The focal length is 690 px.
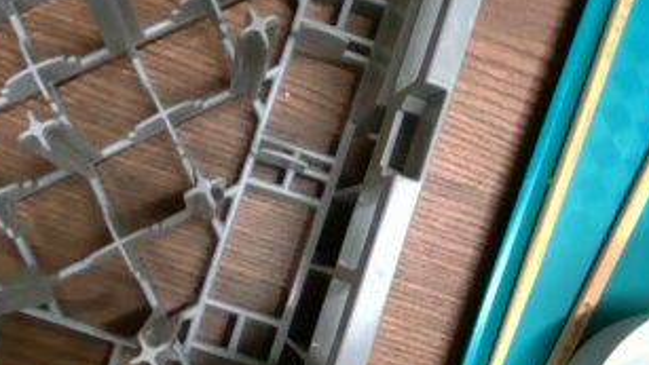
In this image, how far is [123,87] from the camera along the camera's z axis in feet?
0.958

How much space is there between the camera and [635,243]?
32.3 centimetres

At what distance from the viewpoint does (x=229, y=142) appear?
0.296 meters

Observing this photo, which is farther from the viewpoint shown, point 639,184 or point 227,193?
point 639,184

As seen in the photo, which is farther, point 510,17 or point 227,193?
point 510,17

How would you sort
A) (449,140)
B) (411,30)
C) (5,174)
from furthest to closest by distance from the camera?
(449,140) → (5,174) → (411,30)

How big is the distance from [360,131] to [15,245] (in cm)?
15.0

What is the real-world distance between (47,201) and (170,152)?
55 millimetres

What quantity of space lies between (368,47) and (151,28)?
0.295 ft

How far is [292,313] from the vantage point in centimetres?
28.5

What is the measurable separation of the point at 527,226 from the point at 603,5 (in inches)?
4.19

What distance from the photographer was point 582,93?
0.322 metres

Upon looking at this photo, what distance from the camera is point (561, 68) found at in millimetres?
328

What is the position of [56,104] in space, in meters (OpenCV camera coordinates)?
(-0.108, -0.031, 0.272)

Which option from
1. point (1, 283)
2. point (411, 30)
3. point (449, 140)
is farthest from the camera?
point (449, 140)

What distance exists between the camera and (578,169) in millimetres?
322

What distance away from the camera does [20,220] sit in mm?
279

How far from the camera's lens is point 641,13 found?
1.095 feet

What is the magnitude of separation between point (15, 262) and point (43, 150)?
0.303ft

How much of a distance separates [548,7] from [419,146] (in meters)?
0.155

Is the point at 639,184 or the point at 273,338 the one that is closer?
the point at 273,338

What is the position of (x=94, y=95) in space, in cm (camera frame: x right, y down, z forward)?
(-9.8, -3.7, 29.0)

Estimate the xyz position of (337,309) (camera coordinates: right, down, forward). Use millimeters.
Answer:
(4, 42, 224)
